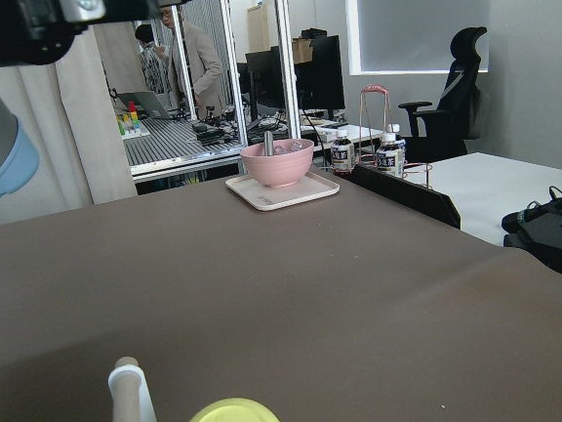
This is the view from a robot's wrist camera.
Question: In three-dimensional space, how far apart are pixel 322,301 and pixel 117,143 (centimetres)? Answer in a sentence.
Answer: The 3D distance between pixel 322,301 and pixel 117,143 comes to 137.5 centimetres.

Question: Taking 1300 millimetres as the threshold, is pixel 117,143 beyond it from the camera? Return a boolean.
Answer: True

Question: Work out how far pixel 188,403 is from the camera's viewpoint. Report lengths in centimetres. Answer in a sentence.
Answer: From the viewpoint of this photo, pixel 188,403 is 47.4 centimetres away.

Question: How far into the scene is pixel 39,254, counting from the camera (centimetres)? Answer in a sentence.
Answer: Pixel 39,254 lies at roughly 94.3 centimetres from the camera.

